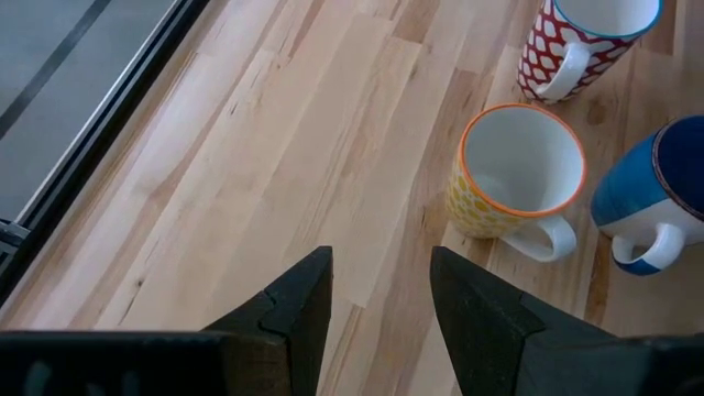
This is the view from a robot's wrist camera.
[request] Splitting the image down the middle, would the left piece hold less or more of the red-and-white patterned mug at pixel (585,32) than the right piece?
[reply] less
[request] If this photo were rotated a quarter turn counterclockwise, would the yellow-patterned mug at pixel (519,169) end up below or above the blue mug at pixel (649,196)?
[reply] below
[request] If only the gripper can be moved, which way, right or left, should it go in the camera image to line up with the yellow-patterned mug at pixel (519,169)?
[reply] right
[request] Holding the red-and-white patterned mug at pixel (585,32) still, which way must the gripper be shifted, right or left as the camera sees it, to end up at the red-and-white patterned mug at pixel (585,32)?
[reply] right
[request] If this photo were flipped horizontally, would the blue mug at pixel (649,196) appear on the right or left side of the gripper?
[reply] left
